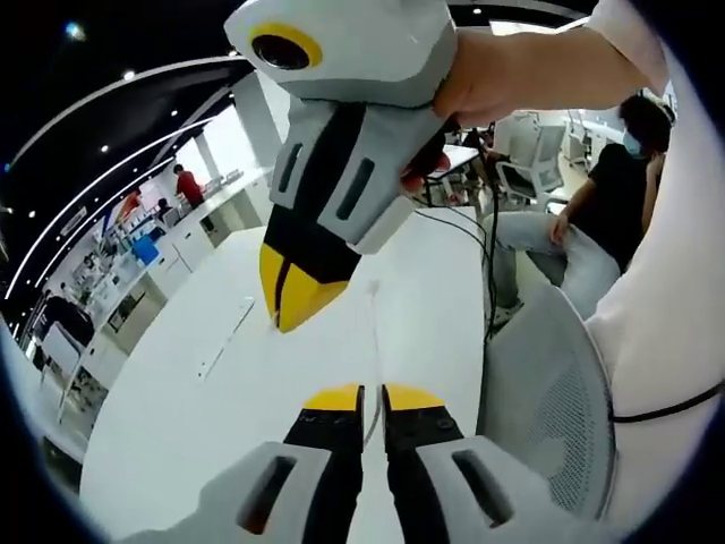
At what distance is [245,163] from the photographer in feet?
14.773

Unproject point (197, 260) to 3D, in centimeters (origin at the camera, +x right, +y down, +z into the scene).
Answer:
(-198.5, -12.3, 224.9)

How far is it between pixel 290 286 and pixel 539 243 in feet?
2.937

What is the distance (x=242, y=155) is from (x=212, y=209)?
2.927 m

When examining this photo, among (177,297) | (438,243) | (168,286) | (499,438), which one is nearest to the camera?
(499,438)

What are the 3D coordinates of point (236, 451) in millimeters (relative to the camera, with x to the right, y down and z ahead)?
(-243, 329, 290)

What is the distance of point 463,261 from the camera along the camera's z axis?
526mm

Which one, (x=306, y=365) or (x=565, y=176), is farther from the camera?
(x=565, y=176)

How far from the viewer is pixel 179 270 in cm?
202.1

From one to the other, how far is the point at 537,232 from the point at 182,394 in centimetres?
121.3

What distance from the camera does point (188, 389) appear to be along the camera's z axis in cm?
41.8

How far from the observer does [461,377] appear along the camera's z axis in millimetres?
327

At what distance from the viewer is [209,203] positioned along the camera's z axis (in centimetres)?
280.8

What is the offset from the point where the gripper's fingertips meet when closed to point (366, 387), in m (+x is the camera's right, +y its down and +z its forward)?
(-0.003, 0.140, 0.236)

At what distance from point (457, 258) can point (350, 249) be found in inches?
18.92

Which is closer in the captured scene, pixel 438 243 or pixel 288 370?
pixel 288 370

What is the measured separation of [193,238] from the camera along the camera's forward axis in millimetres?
2179

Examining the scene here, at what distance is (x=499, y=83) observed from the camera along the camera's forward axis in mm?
81

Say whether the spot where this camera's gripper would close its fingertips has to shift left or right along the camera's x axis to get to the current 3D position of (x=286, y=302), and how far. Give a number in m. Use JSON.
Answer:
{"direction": "left", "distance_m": 0.043}

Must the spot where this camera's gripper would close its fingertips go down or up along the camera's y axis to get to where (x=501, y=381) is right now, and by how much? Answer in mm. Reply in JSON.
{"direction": "down", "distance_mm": 112}

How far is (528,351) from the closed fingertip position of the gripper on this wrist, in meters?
0.255

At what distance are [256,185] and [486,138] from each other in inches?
115.46

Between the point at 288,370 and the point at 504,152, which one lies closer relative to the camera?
the point at 288,370

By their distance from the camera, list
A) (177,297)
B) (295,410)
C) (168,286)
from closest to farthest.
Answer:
(295,410) → (177,297) → (168,286)

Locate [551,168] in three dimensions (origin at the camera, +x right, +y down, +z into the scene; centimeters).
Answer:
(139.6, -78.7, 132.2)

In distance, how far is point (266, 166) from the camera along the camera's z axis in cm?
386.4

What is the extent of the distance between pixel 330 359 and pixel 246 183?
3.270 meters
